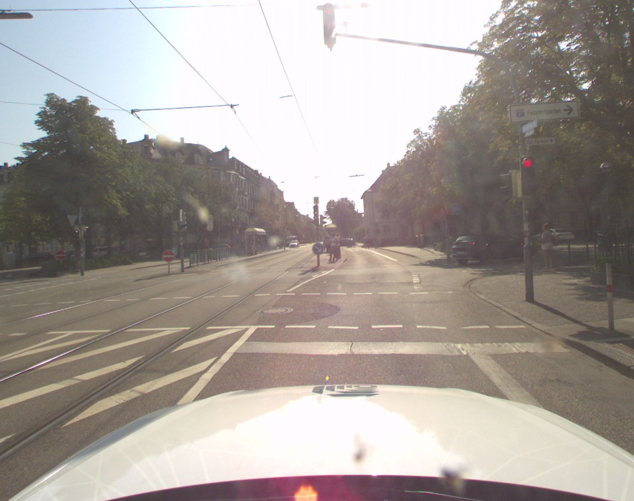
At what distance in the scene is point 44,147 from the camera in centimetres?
2910

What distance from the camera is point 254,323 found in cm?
723

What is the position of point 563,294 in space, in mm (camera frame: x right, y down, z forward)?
(5460, 964, 8503)

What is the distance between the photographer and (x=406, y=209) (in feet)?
188

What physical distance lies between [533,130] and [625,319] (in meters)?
3.89

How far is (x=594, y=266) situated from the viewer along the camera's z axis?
958 centimetres

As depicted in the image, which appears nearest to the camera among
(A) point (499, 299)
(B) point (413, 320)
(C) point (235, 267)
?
(B) point (413, 320)

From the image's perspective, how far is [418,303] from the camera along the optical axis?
29.4ft

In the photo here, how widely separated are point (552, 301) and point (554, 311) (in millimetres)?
974

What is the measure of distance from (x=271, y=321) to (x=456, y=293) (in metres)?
5.15

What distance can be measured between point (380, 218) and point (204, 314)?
2726 inches

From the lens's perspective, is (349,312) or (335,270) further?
(335,270)

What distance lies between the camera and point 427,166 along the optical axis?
2948 centimetres

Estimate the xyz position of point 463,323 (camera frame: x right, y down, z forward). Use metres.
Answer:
(2.54, 1.22, 6.73)

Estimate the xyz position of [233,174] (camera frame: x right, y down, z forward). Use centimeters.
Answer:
(-1608, -1469, 7828)

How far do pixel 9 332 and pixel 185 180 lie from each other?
4669cm

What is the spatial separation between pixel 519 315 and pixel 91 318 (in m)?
8.64

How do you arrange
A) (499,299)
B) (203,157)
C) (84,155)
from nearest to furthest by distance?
1. (499,299)
2. (84,155)
3. (203,157)

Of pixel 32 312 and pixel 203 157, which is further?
pixel 203 157

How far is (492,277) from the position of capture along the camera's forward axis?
13.1 meters

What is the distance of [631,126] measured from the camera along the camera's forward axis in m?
14.8

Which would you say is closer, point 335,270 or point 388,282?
point 388,282

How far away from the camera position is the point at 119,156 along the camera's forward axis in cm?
3674
